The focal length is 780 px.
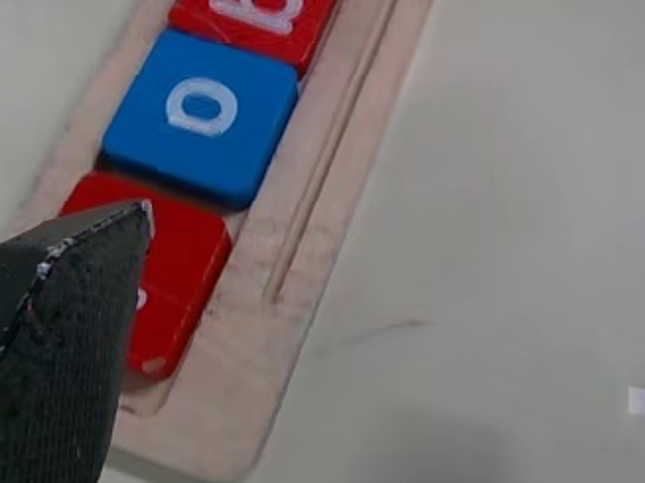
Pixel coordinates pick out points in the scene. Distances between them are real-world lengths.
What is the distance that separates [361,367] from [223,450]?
2.8 cm

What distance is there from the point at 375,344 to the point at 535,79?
0.068m

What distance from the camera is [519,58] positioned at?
0.549 ft

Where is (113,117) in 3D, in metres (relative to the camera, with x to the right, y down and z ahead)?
(-0.041, -0.025, 0.153)

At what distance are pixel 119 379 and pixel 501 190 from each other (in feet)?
0.296

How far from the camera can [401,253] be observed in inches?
5.98

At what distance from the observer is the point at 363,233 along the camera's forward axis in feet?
0.502

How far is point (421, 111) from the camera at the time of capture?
0.163m

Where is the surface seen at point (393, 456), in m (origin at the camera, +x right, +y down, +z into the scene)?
(0.012, 0.037, 0.139)

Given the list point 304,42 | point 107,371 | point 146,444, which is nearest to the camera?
point 107,371

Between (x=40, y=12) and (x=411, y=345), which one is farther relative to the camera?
(x=40, y=12)

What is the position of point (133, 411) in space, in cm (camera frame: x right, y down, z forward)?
(-3.3, 2.9, 14.0)

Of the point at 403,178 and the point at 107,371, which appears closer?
the point at 107,371

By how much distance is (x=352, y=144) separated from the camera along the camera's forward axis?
0.157 meters

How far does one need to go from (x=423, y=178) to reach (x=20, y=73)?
8.8cm

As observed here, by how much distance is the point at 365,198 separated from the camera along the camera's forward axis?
6.13 inches

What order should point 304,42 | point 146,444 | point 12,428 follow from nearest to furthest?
1. point 12,428
2. point 146,444
3. point 304,42

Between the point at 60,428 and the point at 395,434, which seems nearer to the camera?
the point at 60,428

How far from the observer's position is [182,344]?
14.1cm

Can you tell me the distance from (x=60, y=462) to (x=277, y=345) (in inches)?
2.72

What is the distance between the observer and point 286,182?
15.4 cm

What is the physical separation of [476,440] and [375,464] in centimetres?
1.8

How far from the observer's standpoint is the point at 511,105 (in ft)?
0.536
